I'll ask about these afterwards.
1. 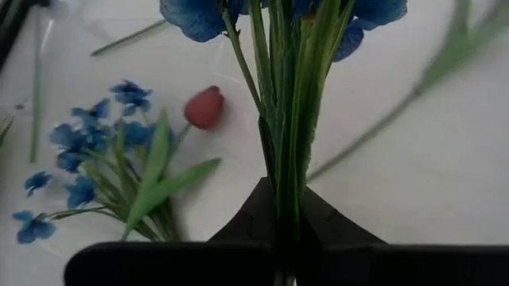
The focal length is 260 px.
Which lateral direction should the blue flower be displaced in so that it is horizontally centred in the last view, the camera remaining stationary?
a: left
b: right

b

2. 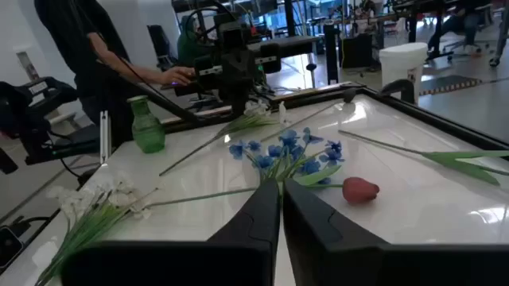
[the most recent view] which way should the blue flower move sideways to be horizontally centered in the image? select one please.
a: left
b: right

a

